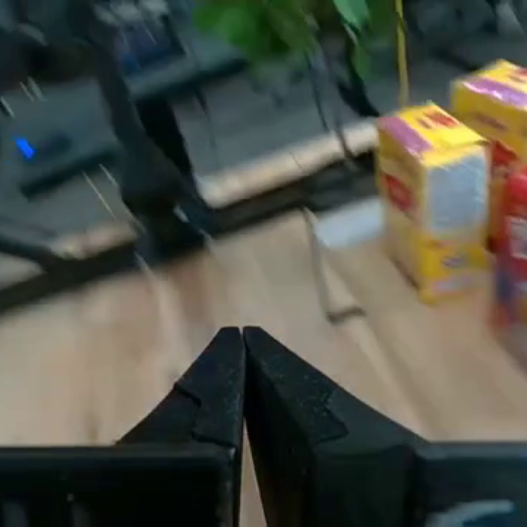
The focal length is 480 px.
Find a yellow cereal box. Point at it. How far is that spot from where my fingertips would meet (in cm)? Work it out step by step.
Where the fingertips would meet: pixel (247, 345), depth: about 10.9 cm
Yellow cereal box: pixel (431, 151), depth: about 28.3 cm
Forward = object depth - fingertip depth = 28.3 - 10.9 = 17.4 cm
Right of the fingertips: about 12.7 cm
Down from the fingertips: about -8.6 cm
Total distance = sqrt(forward^2 + right^2 + down^2) = sqrt(17.4^2 + 12.7^2 + (-8.6)^2) = 23.2 cm
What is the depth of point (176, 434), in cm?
6.0
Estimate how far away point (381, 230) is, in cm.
42.7
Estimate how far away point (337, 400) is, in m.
0.07
